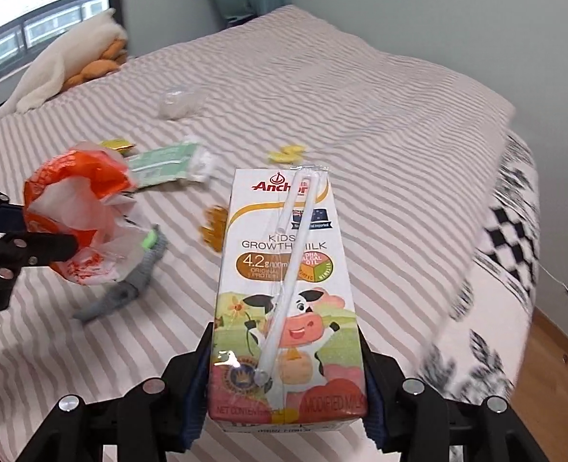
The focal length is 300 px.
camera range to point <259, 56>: 31 inches
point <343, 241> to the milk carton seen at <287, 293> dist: 9 inches
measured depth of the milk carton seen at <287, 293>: 4 inches
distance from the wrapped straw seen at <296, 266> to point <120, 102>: 27 inches
